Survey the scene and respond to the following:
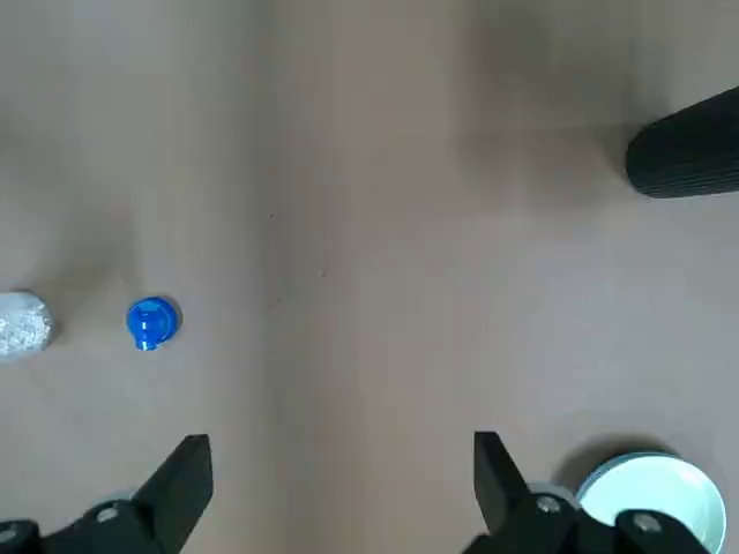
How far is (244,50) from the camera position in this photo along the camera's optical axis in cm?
56.8

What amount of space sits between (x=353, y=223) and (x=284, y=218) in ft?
0.30

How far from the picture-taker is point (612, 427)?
1.966 feet

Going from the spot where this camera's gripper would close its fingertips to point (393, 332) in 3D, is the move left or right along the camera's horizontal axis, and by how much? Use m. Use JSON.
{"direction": "right", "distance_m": 0.038}

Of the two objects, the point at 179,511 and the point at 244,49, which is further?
the point at 244,49

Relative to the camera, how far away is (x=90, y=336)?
0.62 metres

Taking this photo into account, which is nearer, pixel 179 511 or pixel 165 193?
pixel 179 511

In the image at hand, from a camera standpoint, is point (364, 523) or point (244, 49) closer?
point (244, 49)

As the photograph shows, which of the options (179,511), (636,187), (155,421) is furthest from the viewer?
(155,421)

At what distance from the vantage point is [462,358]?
0.60 meters

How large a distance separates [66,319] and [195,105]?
345 mm

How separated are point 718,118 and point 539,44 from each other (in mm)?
244

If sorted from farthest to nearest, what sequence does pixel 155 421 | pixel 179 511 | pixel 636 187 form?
pixel 155 421 → pixel 636 187 → pixel 179 511

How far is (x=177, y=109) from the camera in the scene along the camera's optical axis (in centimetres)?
58.0

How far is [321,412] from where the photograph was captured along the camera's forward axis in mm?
615

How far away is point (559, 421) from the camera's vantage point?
602 mm

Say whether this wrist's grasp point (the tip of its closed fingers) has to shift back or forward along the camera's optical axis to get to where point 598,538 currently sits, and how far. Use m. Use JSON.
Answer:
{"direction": "back", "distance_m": 0.062}

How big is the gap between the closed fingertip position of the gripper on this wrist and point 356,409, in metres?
0.47

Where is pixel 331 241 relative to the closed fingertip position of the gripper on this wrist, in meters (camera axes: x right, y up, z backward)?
(-0.043, 0.104, -0.434)

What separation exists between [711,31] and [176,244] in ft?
2.38

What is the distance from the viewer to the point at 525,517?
94 millimetres

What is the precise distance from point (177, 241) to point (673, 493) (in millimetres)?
750

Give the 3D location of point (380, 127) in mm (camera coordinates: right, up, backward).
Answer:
(12, 194, -571)

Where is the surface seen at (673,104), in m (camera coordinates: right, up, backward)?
(0.377, 0.218, -0.552)

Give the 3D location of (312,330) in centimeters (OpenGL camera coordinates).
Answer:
(-7.9, -7.0, -60.3)

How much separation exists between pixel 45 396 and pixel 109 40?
1.620 ft

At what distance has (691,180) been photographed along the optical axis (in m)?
0.45
